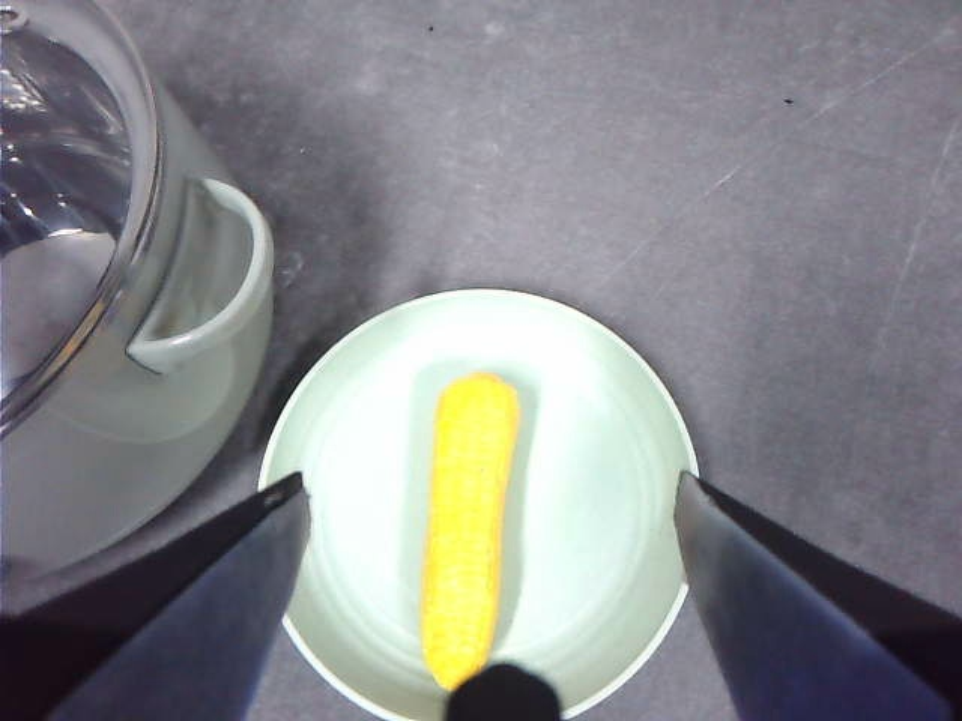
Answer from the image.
If the photo were rotated 90 degrees clockwise, would the corn appear below or above the lid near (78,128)?
a: below
b: above
Answer:
a
Which direction would be a mistaken instruction for sliding from the corn over to the lid in this image, left or right?
a: left
b: right
Answer:
b
Suppose you tipped the photo onto its side so its top edge faced right. Which of the lid or the corn would sit nearer the right edge?
a: the lid
b: the corn
Answer:
a
